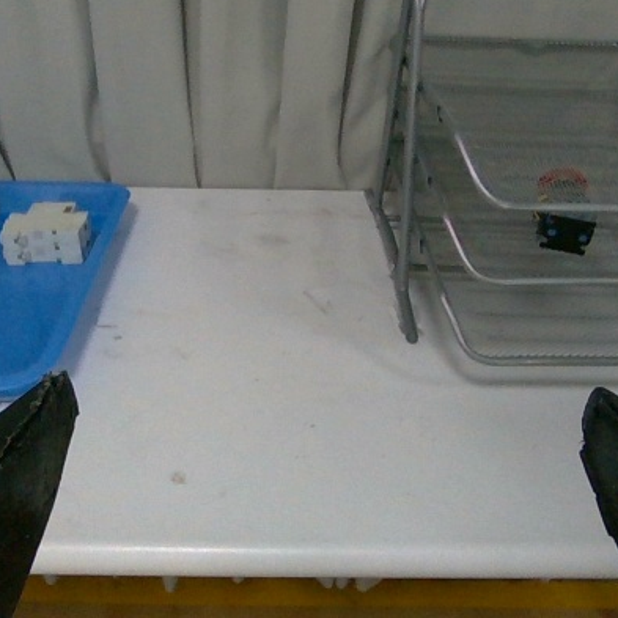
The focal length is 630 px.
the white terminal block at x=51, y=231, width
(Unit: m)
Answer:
About 0.085 m.
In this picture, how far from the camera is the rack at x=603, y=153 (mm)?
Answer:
About 658 mm from the camera.
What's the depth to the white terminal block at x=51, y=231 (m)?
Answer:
Its depth is about 0.610 m.
